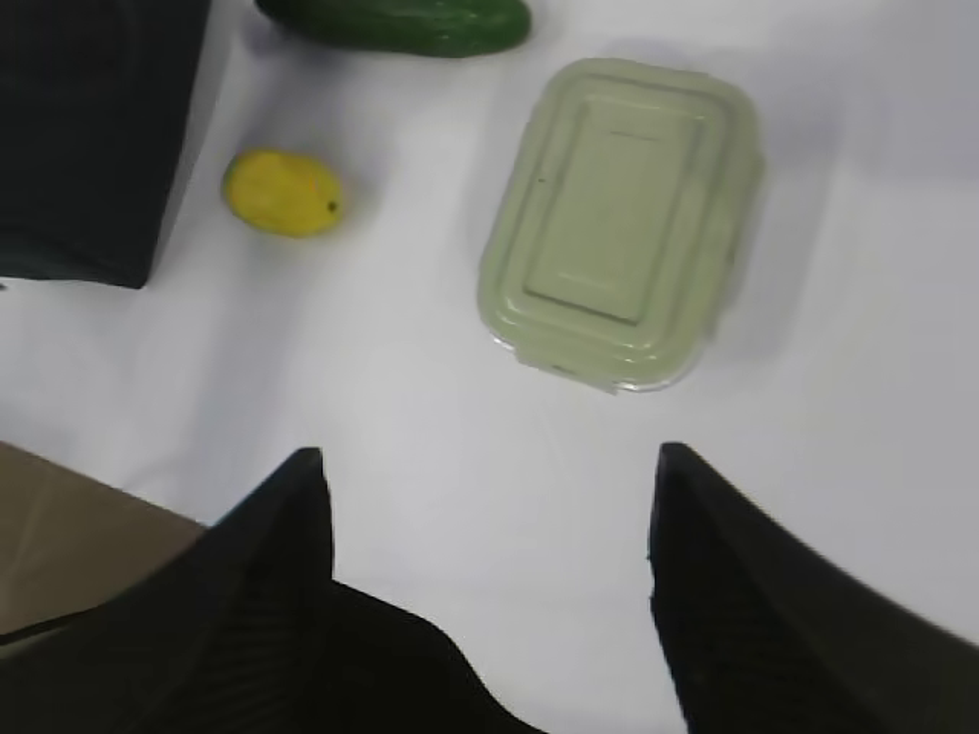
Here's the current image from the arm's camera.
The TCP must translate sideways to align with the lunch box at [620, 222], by 6.4 cm to the right.
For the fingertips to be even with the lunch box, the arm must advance 22.6 cm.
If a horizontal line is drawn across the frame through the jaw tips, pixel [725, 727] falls below it.
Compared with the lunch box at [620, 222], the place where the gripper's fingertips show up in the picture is lower.
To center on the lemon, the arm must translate left.
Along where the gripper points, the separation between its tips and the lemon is 29.6 cm.
